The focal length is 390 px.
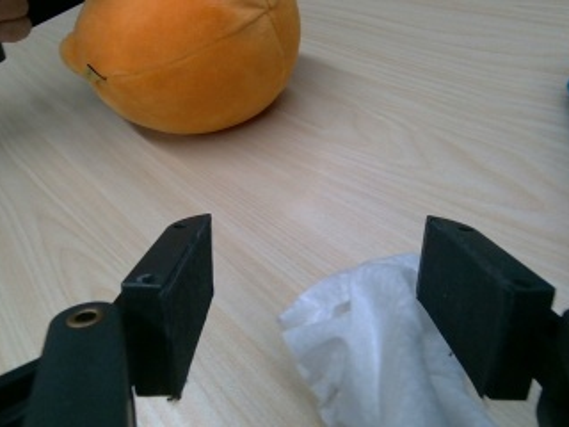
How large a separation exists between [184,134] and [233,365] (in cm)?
15.2

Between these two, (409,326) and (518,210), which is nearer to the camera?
(409,326)

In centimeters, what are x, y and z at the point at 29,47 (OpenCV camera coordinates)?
(-30.0, -19.6, 44.6)

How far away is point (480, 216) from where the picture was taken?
18.1 cm

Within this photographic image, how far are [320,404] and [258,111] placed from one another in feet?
0.57

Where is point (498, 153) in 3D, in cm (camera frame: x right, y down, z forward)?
(11.3, -3.1, 20.4)

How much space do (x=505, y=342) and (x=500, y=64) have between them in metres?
0.24

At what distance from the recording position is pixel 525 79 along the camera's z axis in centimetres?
23.8

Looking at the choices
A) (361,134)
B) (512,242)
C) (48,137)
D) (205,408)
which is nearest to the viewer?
(205,408)

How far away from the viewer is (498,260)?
76 millimetres

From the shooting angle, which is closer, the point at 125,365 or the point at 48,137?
the point at 125,365

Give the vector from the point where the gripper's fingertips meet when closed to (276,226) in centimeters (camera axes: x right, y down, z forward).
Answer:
(-1.1, 0.0, 8.7)

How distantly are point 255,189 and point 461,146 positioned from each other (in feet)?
0.38

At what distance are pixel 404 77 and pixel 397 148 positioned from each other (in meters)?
0.07

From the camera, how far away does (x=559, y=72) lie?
0.24m

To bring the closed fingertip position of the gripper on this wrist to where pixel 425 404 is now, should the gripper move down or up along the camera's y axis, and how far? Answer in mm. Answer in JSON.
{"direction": "down", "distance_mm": 45}

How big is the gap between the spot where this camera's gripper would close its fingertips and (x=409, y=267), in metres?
0.05

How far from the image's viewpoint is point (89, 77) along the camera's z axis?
8.94 inches

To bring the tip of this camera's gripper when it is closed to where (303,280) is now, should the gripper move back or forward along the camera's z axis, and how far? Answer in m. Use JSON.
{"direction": "forward", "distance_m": 0.064}

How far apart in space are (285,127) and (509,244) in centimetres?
14.7

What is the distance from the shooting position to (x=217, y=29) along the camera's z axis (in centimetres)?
19.9

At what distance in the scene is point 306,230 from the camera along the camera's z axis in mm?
195

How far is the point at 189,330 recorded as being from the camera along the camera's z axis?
0.269 ft

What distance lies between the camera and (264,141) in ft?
0.81

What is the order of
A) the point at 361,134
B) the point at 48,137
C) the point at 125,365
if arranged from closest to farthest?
the point at 125,365, the point at 361,134, the point at 48,137

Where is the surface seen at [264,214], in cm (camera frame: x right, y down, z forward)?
(-1.1, 0.0, 20.8)

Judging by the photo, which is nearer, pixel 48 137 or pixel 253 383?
pixel 253 383
